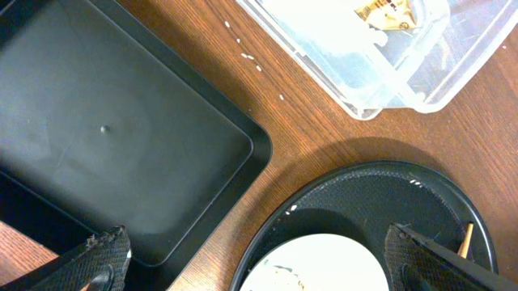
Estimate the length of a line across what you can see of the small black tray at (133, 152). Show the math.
Actual size ≈ 19.3 cm
Opposite edges: (18, 229), (165, 46)
Size in the image = √((165 - 18)² + (229 - 46)²) = 235 px
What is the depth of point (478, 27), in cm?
24.3
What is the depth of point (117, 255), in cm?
8.7
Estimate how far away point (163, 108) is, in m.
0.258
